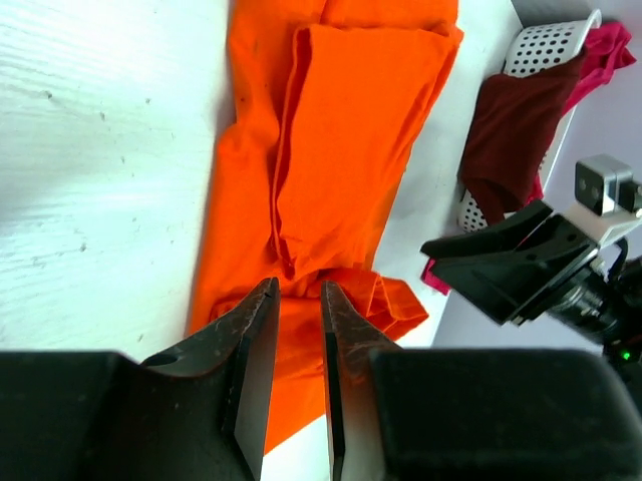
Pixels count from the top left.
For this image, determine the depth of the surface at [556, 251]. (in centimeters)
31.5
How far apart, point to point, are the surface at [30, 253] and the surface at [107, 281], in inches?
1.4
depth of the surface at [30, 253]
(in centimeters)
14.8
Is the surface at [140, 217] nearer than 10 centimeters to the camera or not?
No.
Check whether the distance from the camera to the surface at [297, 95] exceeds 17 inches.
No.
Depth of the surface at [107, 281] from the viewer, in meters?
0.177
